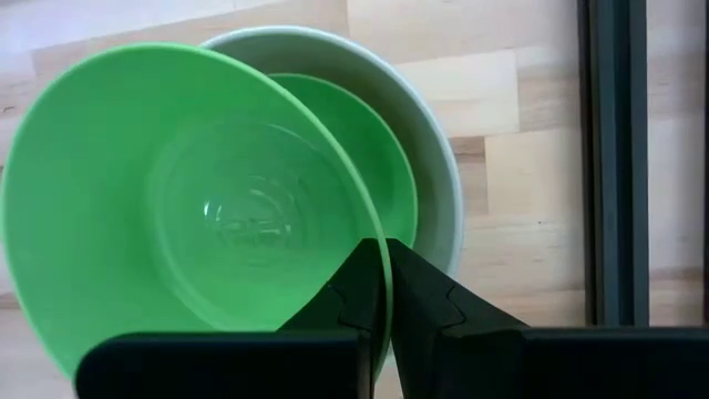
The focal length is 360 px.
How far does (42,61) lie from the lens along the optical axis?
0.247 metres

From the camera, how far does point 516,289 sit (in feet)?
0.661

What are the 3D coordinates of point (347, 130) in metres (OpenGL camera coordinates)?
(-0.003, 0.029, -0.157)

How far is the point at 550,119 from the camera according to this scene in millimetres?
189

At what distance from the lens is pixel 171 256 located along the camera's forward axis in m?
0.140

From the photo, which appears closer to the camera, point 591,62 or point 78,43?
point 591,62

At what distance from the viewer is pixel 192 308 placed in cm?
13.8

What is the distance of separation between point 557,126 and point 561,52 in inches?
1.48

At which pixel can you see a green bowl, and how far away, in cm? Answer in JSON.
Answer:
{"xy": [371, 144], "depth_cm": 15.7}

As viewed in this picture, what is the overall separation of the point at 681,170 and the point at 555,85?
0.075 metres

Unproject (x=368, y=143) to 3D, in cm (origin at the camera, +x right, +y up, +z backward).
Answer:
(0.6, 2.3, -15.7)

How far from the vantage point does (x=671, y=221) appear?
0.182 meters

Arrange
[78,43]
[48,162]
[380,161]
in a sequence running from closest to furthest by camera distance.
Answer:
[48,162], [380,161], [78,43]

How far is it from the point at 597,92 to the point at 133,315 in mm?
217

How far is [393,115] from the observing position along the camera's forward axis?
5.69 inches

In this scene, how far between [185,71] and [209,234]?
0.062 metres

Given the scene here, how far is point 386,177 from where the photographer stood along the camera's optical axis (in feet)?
0.517

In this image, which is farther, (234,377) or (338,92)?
(338,92)
